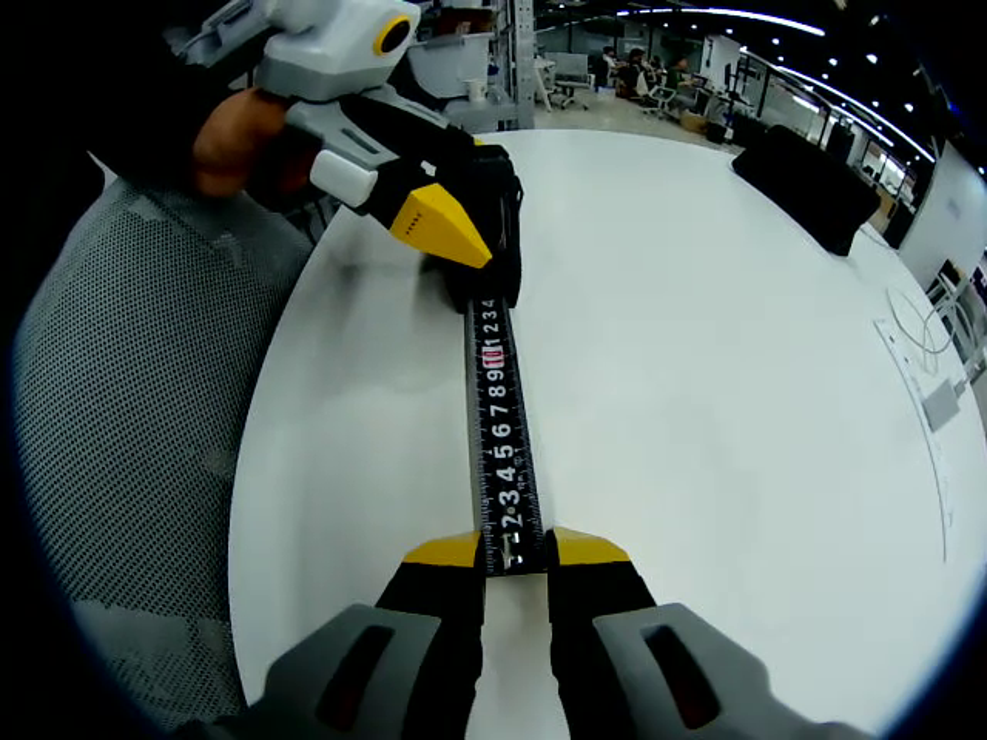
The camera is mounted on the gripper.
Width-wise, the tape measure @ column 509, row 509 comes in at 1 inch.
Seen from the camera, the tape measure @ column 509, row 509 lies at a depth of 5 inches.
